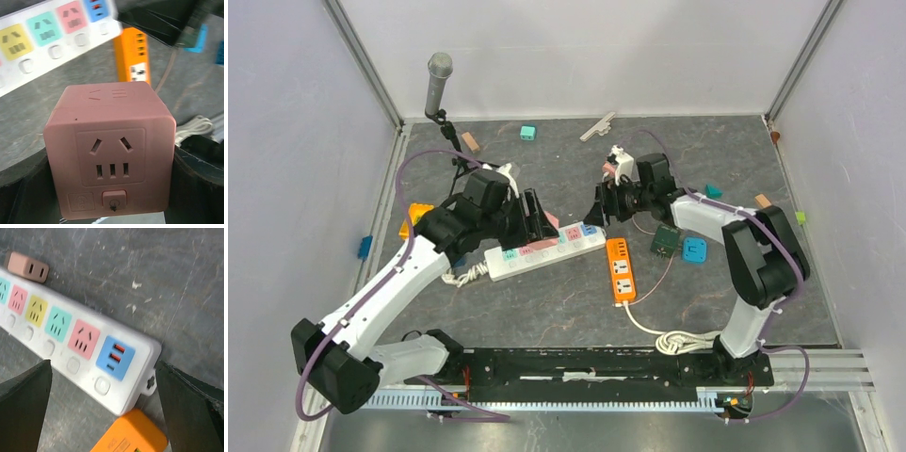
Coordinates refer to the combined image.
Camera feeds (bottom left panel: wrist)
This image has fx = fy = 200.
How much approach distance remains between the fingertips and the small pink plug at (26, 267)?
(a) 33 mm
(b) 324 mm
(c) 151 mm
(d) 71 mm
c
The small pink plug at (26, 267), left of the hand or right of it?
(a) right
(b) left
b
